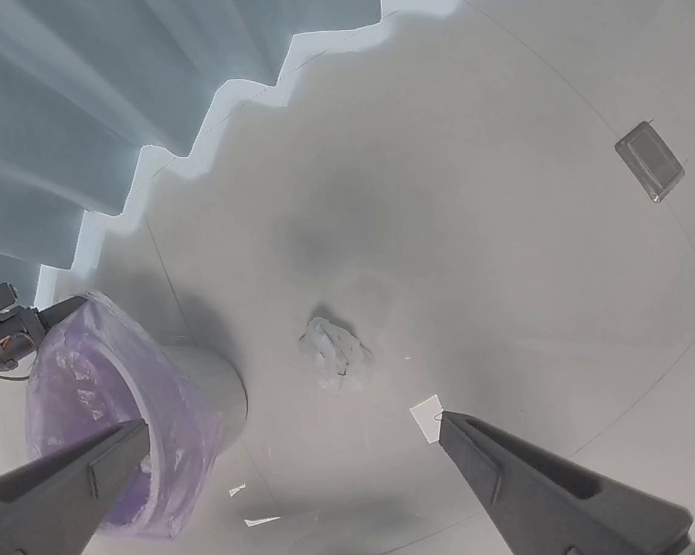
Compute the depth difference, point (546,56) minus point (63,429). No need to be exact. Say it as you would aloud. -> Twenty-four centimetres
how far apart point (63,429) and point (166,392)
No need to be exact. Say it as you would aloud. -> Fifteen centimetres
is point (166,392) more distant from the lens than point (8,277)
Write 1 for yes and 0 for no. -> 0
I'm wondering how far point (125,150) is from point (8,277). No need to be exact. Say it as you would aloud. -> Forty-three centimetres
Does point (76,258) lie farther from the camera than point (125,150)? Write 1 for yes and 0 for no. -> 1
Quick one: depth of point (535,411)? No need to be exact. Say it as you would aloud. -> Forty centimetres
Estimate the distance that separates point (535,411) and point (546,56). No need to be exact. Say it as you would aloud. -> Sixty centimetres
